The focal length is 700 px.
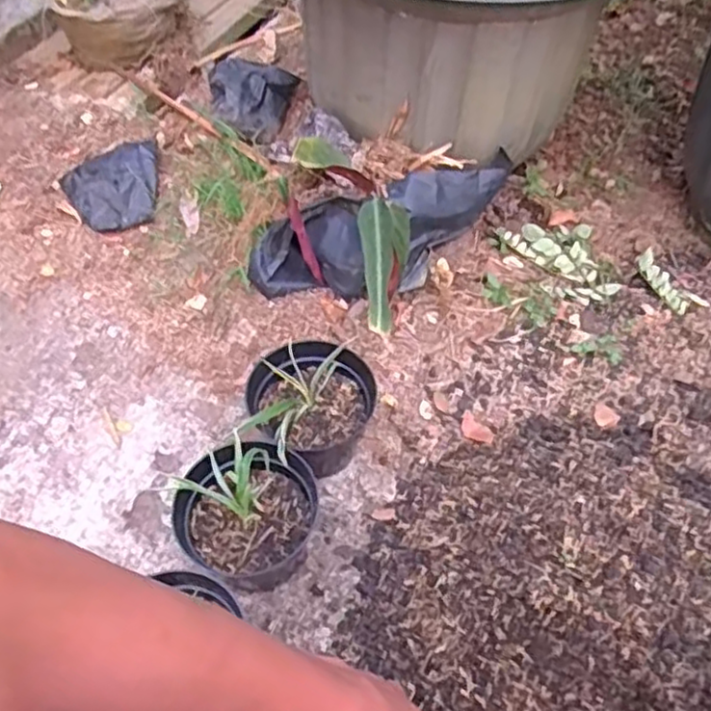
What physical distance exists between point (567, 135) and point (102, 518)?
0.857 m

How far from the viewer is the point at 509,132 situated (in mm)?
895

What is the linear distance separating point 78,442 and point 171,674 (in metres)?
0.604

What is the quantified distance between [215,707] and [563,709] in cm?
38.0

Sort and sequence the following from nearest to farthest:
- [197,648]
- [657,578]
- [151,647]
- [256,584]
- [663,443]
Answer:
[151,647], [197,648], [657,578], [256,584], [663,443]

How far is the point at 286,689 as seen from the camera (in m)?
0.312

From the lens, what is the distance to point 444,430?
30.44 inches

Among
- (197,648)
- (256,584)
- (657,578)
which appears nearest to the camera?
(197,648)

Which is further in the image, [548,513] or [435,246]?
[435,246]

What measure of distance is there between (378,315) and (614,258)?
0.430 m

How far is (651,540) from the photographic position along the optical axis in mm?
571

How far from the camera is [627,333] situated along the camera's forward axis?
2.778 ft

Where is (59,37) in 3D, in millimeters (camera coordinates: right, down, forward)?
(-579, -622, 1361)

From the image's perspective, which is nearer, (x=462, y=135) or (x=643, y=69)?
(x=462, y=135)

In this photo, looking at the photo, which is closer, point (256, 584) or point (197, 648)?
point (197, 648)

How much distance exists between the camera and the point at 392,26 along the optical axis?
781 millimetres

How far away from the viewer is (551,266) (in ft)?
2.969

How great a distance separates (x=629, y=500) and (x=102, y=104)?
109.2 cm

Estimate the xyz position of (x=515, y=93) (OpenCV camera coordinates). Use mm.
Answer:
(195, -319, 849)

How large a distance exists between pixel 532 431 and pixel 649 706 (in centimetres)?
29.6

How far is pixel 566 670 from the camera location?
54.4cm

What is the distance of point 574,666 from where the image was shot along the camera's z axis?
1.775 ft

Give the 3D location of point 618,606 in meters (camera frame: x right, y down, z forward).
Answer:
(0.203, 0.193, 0.536)
